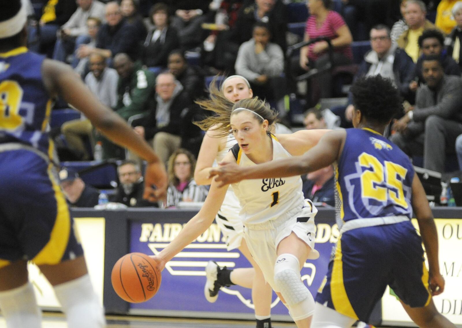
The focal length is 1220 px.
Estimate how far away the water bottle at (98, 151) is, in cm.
1953.8
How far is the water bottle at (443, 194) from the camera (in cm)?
1300.4
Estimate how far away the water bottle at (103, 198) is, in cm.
1615.8
